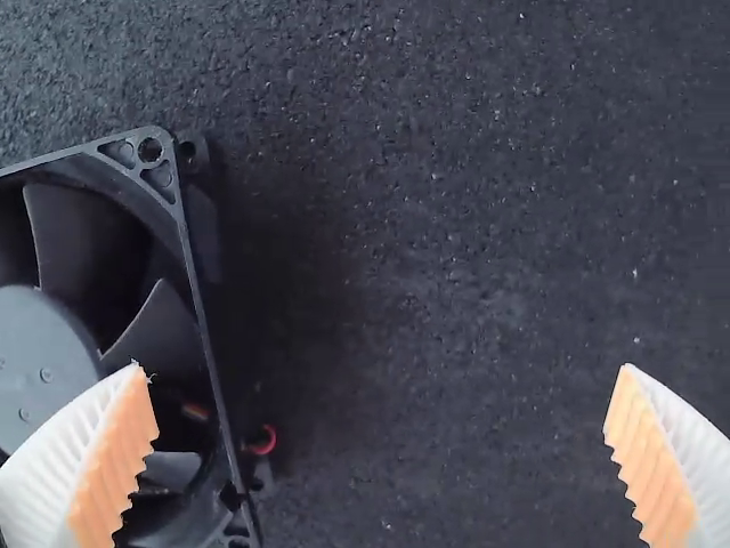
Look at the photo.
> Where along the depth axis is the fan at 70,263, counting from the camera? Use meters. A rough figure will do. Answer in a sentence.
Looking through the camera, the fan at 70,263 is about 0.11 meters away.
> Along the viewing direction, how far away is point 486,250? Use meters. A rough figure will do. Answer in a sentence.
The distance from the camera to point 486,250 is 0.14 meters.
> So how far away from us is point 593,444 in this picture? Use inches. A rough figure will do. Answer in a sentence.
Along the camera's viewing axis, point 593,444 is 6 inches out.
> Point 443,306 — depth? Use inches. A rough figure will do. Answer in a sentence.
Point 443,306 appears at a camera distance of 6 inches.
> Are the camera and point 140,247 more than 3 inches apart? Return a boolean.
True
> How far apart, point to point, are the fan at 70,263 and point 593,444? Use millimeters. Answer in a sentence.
The direct distance between the fan at 70,263 and point 593,444 works out to 137 millimeters.
